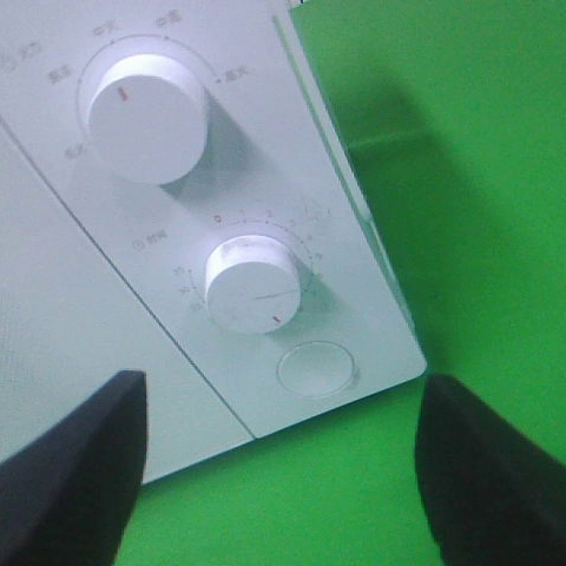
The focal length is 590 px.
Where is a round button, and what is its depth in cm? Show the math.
Location: (317, 366)
Edge pixels: (279, 381), (353, 359)
Size in the image = √((353 - 279)² + (381 - 359)²) = 77 px
Physical size ≈ 3.4 cm
Distance = focal length · physical size / size in the image = 590 · 3.4 / 77 = 26.1 cm
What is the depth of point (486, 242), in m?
0.352
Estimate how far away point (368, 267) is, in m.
0.236
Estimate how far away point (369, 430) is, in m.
0.284
